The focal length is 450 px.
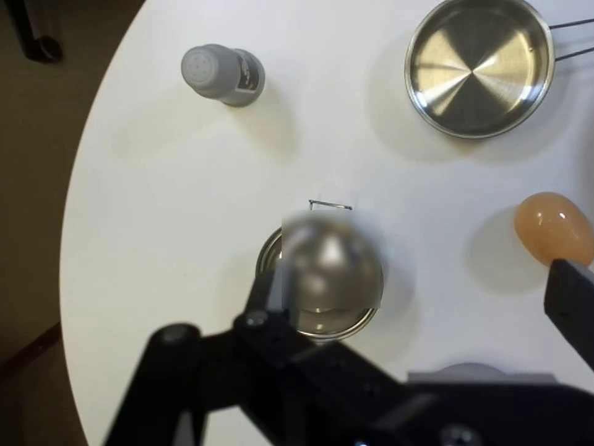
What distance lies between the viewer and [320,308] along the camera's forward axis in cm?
34.6

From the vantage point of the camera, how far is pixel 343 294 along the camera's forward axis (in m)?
0.34

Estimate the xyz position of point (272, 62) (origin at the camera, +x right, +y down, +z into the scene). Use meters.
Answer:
(-0.019, -0.127, 0.362)

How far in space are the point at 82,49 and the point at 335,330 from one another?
119.3 cm

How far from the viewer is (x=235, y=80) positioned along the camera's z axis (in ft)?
1.07

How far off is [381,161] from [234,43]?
0.494 ft

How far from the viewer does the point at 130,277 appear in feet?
1.45

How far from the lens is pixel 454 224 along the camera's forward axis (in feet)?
1.13

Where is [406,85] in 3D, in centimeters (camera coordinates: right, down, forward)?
(7.7, -9.6, 31.3)

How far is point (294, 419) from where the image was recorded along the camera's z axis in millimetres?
100

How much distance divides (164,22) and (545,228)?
13.13 inches

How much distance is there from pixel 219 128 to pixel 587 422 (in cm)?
35.0

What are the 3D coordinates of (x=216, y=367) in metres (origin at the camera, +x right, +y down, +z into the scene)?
(-0.019, 0.035, 0.112)

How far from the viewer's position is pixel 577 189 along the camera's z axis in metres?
0.32

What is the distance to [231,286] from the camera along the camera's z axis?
0.41 m

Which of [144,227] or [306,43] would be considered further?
[144,227]

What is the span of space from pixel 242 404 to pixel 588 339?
0.332 ft

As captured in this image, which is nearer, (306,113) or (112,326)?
(306,113)

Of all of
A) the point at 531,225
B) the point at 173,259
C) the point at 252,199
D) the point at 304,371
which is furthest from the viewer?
the point at 173,259

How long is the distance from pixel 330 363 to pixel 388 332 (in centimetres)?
29.6

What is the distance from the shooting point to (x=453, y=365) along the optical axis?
1.188 ft

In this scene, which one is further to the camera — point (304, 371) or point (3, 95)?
point (3, 95)

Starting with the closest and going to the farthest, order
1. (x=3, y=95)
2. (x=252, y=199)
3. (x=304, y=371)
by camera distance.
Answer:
(x=304, y=371) → (x=252, y=199) → (x=3, y=95)
